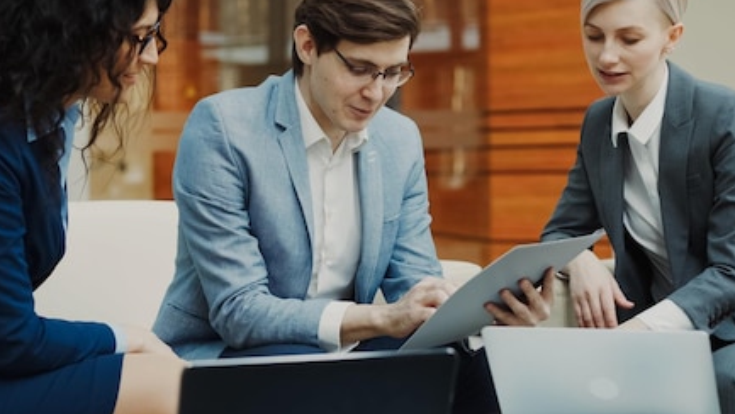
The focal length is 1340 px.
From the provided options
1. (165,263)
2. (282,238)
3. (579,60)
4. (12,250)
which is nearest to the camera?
(12,250)

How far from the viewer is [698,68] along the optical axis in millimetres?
6155

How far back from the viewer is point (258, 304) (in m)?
2.44

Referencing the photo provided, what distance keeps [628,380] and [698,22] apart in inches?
175

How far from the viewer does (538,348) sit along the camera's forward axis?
2.01 meters

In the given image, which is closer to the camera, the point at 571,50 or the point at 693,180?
the point at 693,180

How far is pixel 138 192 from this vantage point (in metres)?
7.44

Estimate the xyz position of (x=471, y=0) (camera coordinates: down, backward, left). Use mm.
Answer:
(-1066, -6899, -535)

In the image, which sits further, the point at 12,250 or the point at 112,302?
the point at 112,302

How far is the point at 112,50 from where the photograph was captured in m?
2.03

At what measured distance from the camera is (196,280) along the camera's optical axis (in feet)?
8.56

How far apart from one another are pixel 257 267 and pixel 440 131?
4.64 metres

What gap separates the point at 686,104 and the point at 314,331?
3.04 ft

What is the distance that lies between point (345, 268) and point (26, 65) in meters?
0.89

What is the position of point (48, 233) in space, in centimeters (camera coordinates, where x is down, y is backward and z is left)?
(4, -202, 49)

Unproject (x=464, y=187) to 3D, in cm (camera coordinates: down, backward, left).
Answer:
(-10, -697, -50)

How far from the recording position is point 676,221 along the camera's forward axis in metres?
2.73

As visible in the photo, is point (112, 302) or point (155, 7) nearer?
point (155, 7)

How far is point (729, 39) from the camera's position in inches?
240

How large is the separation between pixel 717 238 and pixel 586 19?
0.51 metres

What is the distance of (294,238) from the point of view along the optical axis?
101 inches

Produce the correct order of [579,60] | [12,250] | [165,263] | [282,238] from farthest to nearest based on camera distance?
[579,60] > [165,263] > [282,238] > [12,250]

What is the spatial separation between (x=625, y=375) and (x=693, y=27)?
444 cm
